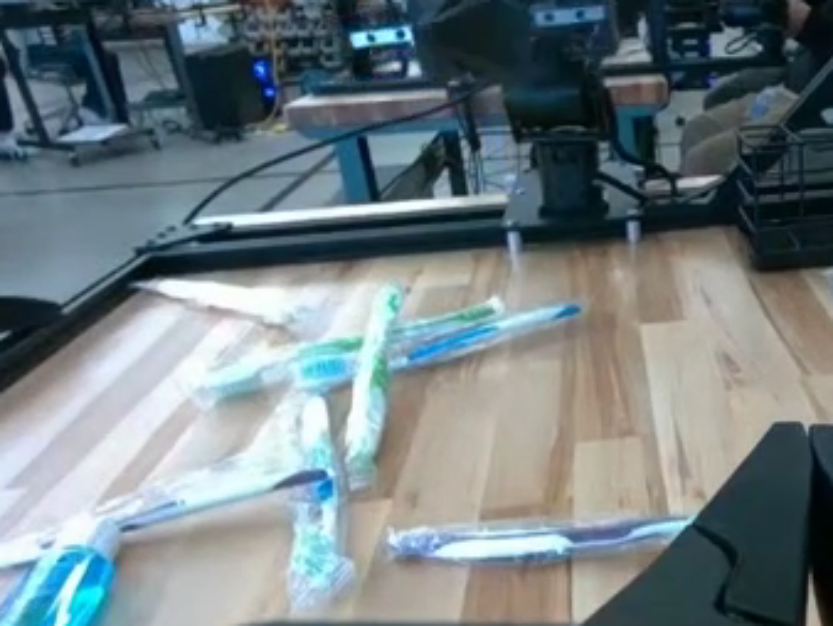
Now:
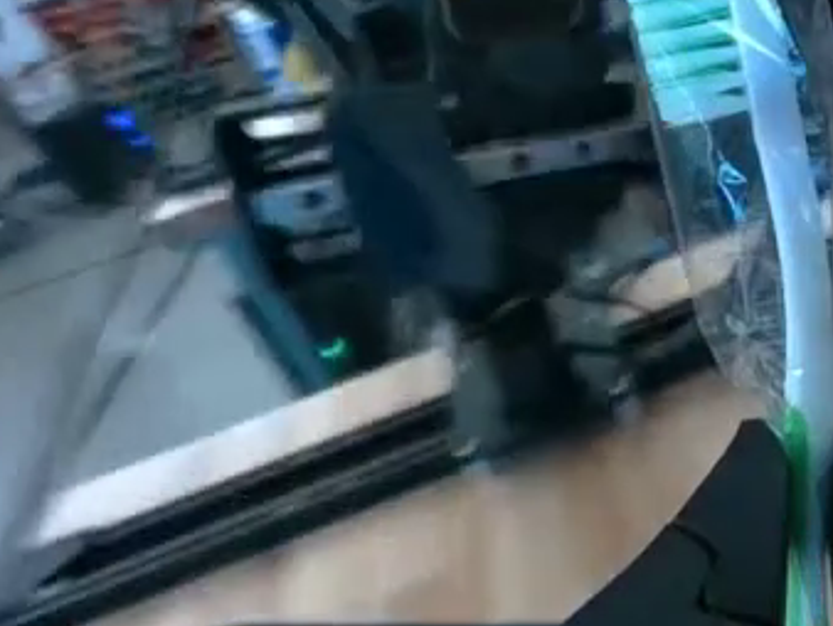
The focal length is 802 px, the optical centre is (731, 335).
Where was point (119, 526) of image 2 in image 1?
[248, 226]
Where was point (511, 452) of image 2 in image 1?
[539, 238]
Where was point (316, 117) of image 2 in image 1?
moved
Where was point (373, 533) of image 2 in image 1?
[427, 263]
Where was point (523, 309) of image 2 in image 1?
[580, 136]
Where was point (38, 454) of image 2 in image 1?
hidden
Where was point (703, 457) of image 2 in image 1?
[677, 261]
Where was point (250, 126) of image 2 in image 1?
moved
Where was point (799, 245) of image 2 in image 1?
moved
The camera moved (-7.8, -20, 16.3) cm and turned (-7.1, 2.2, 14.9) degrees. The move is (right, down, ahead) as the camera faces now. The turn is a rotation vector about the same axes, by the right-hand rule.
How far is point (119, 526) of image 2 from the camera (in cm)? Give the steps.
Same point in image 1: (248, 226)
Lens distortion: too large to triangulate
Depth by eye ≈ 55.2 cm
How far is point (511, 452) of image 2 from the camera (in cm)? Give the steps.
Same point in image 1: (539, 238)
Lens distortion: small
Without the rotation = (539, 238) rotated by (7.1, -2.2, -14.9) degrees = (470, 194)
Shift in y = 194 − 452 = -258 px
Pixels from centre = 194 − 335 = -141 px
Depth = (focal length × move down − pixels from centre × move ahead) / shift = (802 × (-20) − (-141) × 16.3) / (-258) = (-16040 − (-2298.3)) / (-258) = -13741.7 / (-258) = 53.3 cm
